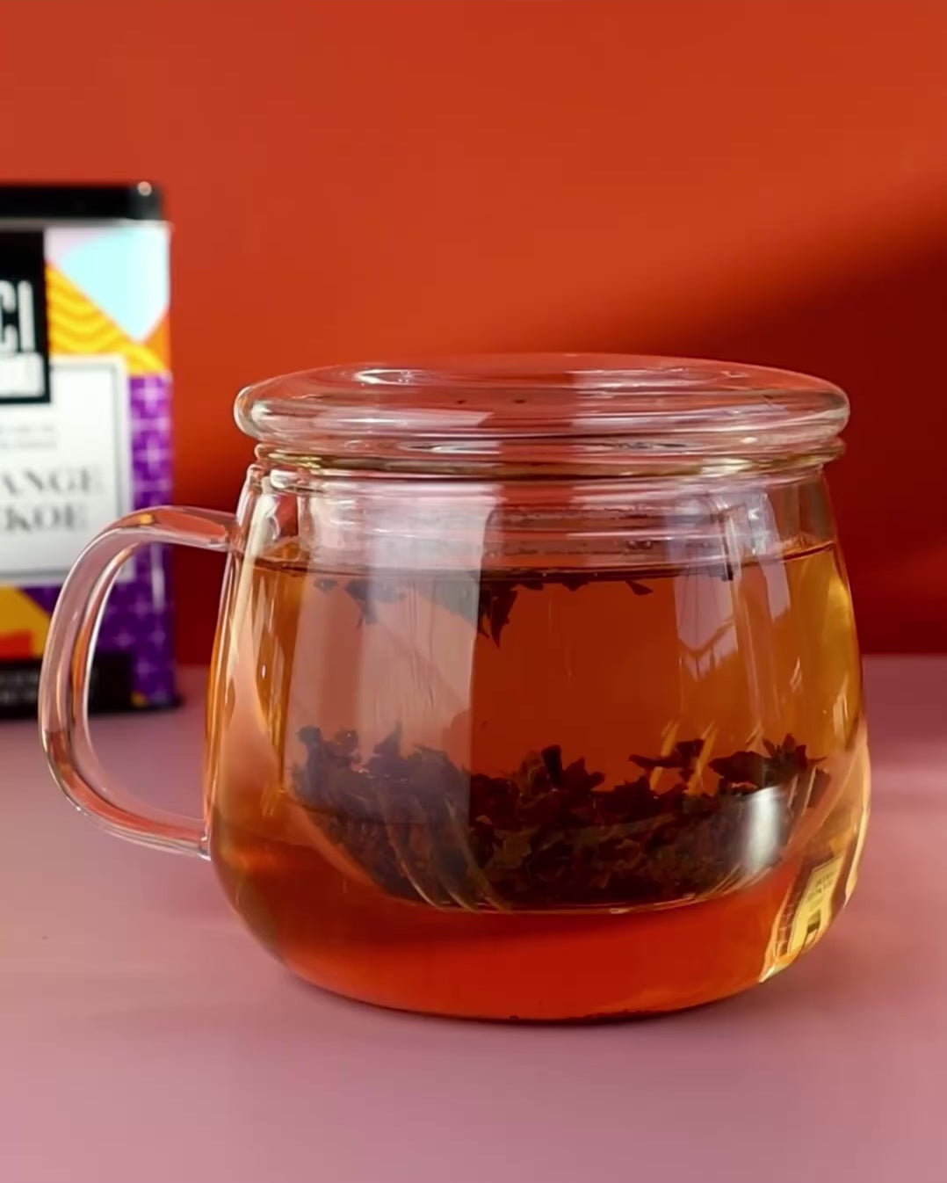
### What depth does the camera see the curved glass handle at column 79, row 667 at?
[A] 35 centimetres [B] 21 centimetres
[A] 35 centimetres

